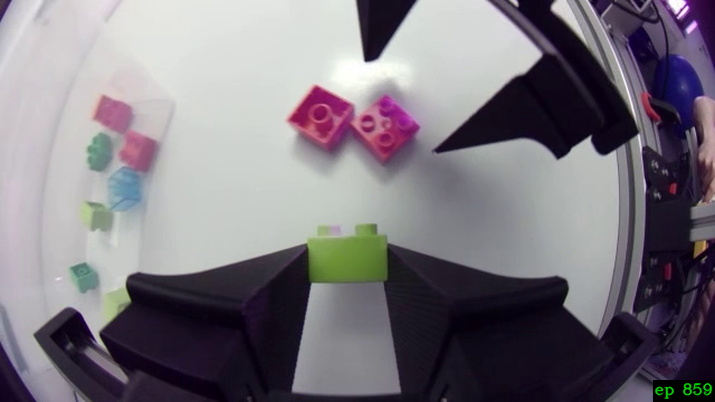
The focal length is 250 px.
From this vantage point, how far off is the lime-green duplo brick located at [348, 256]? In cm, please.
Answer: Roughly 10 cm
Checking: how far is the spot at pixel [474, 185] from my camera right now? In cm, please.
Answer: Roughly 16 cm
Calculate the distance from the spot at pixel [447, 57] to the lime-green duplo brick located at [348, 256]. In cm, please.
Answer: Roughly 18 cm
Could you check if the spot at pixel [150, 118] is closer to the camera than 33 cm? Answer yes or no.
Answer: Yes
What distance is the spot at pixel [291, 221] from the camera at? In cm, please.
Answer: Roughly 17 cm
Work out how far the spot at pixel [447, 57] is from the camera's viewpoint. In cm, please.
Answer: Roughly 18 cm
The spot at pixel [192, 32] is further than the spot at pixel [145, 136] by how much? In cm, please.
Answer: Roughly 5 cm
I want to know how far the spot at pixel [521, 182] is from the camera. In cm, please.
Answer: Roughly 16 cm
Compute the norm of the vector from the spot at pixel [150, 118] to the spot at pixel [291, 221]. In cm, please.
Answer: Roughly 18 cm
